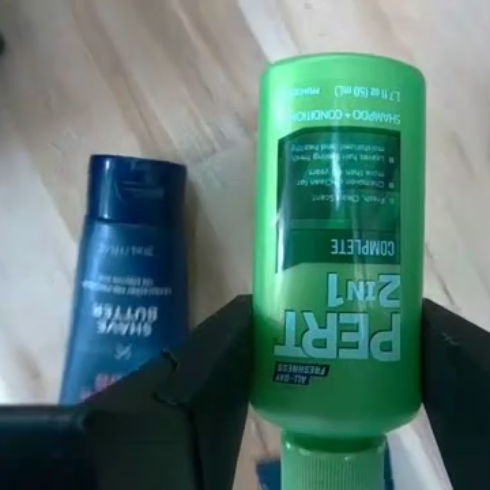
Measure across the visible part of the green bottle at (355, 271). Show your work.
Physical size ≈ 3.5 cm
Endpoints: (255, 270), (421, 273)
Size in the image = √((421 - 255)² + (273 - 270)²) = 166 px
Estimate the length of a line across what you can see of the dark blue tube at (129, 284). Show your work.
Physical size ≈ 3.2 cm
Endpoints: (76, 277), (187, 292)
Size in the image = √((187 - 76)² + (292 - 277)²) = 112 px
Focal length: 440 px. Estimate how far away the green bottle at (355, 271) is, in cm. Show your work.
Distance from the camera = focal length · physical size / size in the image = 440 · 3.5 / 166 = 9.3 cm
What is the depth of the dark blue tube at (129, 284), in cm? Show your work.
Distance from the camera = focal length · physical size / size in the image = 440 · 3.2 / 112 = 12.6 cm
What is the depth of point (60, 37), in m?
0.15
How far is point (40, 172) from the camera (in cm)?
14.9
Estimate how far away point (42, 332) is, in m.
0.15
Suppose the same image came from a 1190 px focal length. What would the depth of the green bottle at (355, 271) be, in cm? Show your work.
Distance from the camera = focal length · physical size / size in the image = 1190 · 3.5 / 166 = 25.1 cm
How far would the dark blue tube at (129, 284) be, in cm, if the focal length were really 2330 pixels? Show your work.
Distance from the camera = focal length · physical size / size in the image = 2330 · 3.2 / 112 = 66.6 cm
